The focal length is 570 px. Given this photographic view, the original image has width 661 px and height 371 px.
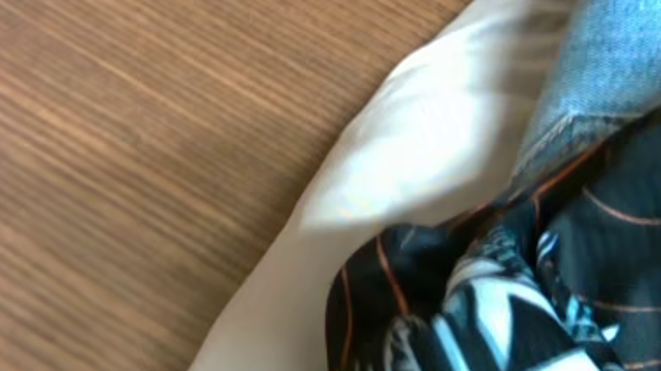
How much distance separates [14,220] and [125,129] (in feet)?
0.15

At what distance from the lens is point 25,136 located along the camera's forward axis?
0.20 metres

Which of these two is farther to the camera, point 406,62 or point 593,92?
point 406,62

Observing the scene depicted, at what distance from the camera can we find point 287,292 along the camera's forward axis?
0.428 ft

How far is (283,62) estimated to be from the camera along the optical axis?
208 millimetres

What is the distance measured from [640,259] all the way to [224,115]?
0.477 feet

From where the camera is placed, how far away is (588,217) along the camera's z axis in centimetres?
9.5

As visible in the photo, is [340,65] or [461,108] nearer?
[461,108]

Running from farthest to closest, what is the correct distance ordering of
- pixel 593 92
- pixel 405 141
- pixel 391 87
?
pixel 391 87 > pixel 405 141 > pixel 593 92

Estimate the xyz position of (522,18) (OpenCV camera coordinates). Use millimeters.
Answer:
(55, -47, 163)

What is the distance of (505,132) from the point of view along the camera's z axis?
141mm

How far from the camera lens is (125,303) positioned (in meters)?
0.18

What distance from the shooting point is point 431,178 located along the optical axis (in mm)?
138

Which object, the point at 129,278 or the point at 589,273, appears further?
the point at 129,278

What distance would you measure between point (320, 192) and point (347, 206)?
11 millimetres

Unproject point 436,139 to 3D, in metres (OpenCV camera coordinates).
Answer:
(0.027, -0.011, 0.144)

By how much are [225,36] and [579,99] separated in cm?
13.6

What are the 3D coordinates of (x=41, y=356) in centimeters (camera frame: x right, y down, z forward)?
(-8.8, 5.2, 17.5)

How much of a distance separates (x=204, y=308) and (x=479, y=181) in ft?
0.31

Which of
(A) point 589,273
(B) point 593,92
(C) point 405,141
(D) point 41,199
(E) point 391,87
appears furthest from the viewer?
(D) point 41,199

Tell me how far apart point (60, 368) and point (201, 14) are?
12.9cm

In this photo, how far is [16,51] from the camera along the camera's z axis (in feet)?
0.69

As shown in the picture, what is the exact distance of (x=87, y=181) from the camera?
19.4 cm
